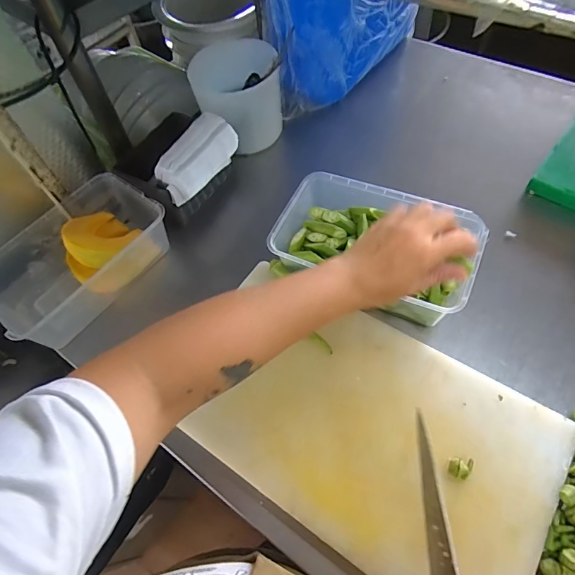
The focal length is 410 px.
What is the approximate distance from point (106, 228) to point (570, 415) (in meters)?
0.67

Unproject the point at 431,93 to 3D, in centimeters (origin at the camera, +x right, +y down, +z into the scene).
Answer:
(28.6, -38.6, 81.0)

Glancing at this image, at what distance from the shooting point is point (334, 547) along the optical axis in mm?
414

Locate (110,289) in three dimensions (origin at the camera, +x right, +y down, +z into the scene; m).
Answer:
(-0.252, 0.003, 0.581)

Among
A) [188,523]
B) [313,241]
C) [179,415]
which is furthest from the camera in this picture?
[188,523]

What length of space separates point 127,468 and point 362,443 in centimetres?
29.7

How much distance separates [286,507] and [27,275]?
1.647 feet

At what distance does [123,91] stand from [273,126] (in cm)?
32.9

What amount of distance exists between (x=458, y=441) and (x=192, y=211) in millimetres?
495

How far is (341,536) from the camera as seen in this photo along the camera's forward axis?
1.374 ft

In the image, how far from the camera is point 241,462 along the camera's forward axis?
0.46 m

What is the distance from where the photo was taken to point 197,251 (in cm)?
69.4

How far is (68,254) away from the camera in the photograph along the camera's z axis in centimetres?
57.3

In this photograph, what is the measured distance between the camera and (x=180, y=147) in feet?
1.90

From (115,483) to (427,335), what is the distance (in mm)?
418

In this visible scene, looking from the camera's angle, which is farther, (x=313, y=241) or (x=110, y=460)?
(x=313, y=241)

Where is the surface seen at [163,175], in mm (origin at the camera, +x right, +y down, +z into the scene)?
(-178, -161, 586)

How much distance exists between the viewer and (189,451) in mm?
458

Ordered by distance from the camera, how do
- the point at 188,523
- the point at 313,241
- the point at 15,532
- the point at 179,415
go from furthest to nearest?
the point at 188,523 > the point at 313,241 > the point at 179,415 > the point at 15,532

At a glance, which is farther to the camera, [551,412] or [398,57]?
[398,57]

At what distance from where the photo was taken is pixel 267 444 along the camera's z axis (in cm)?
46.7

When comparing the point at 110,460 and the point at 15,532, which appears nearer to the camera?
the point at 15,532

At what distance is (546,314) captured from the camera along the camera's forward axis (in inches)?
20.99
